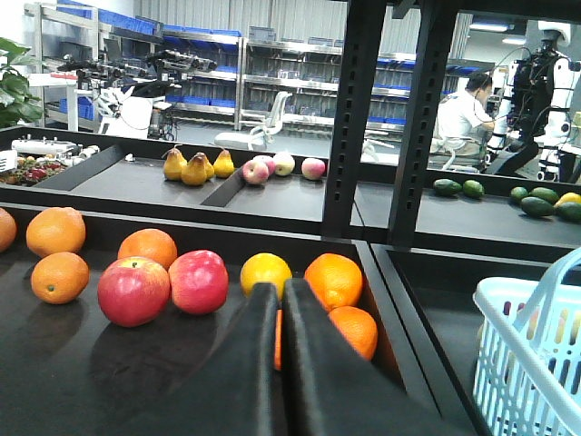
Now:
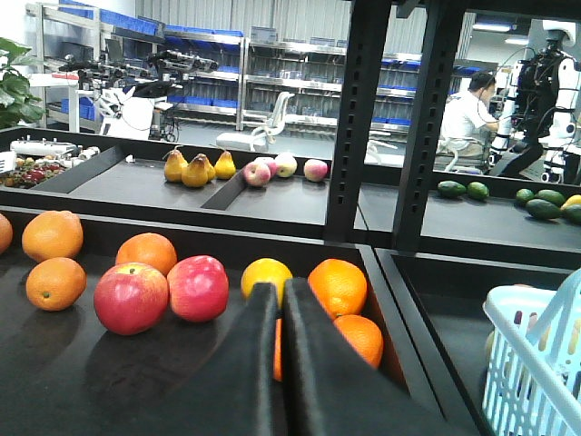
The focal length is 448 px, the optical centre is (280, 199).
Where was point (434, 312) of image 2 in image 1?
[427, 305]
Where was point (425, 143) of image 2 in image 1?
[419, 141]
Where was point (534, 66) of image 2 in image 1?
[529, 66]
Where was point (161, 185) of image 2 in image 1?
[160, 183]
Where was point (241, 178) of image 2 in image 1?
[239, 176]
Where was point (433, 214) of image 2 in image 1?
[428, 211]
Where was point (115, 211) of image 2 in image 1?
[116, 208]
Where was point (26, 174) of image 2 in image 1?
[28, 173]
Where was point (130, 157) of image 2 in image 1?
[129, 156]
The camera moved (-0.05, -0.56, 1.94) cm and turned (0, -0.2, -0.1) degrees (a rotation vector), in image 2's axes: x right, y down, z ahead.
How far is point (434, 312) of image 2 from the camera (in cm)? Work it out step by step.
In image 1: (427, 305)
Lens distortion: small
With the camera's turn undone = (427, 305) rotated by (0, 0.2, 0.1) degrees = (429, 305)
Shift in y = 305 - 312 = -7 px, too small to triangulate
Estimated depth ≈ 74.8 cm
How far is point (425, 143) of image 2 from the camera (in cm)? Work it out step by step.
In image 1: (419, 141)
Lens distortion: small
With the camera's turn undone = (419, 141) rotated by (0, 0.2, 0.1) degrees = (421, 141)
Shift in x = 421 - 425 = -4 px, too small to triangulate
Estimated depth ≈ 77.5 cm
